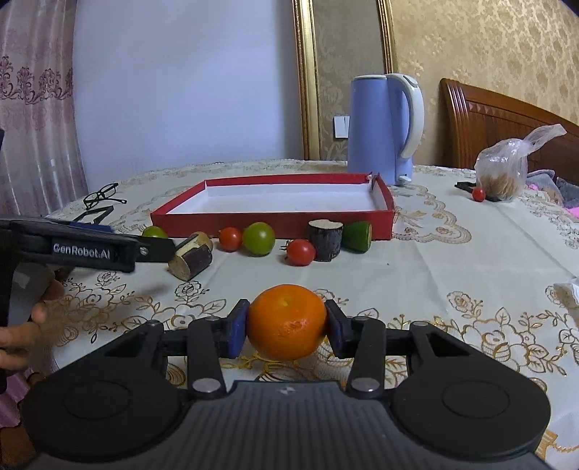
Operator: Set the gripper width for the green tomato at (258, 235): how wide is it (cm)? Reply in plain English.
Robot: The green tomato at (258, 235) measures 3.4 centimetres across.
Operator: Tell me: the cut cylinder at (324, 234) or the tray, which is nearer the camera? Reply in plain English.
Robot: In this photo, of the cut cylinder at (324, 234) and the tray, the one closer to the camera is the cut cylinder.
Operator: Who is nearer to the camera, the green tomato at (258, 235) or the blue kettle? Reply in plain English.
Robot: Comparing the green tomato at (258, 235) with the blue kettle, the nearer to the camera is the green tomato.
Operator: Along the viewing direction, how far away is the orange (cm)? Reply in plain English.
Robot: Seen from the camera, the orange lies at a depth of 11.4 centimetres.
